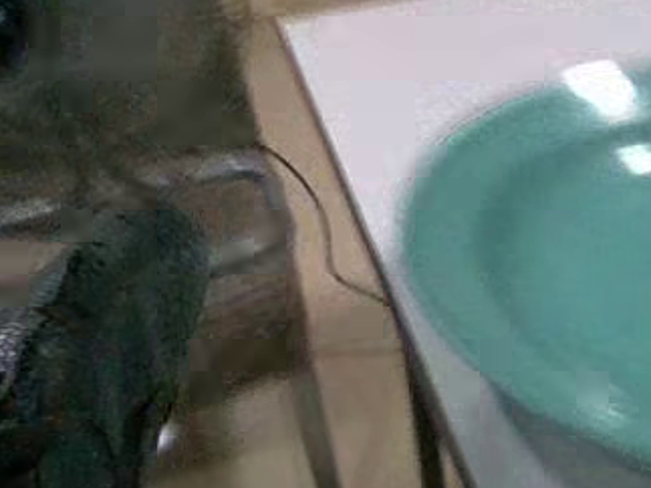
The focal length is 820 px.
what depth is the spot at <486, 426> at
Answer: Approximately 23 cm.
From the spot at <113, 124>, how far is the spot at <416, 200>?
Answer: 65 cm
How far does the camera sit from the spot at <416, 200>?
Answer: 26 cm from the camera.
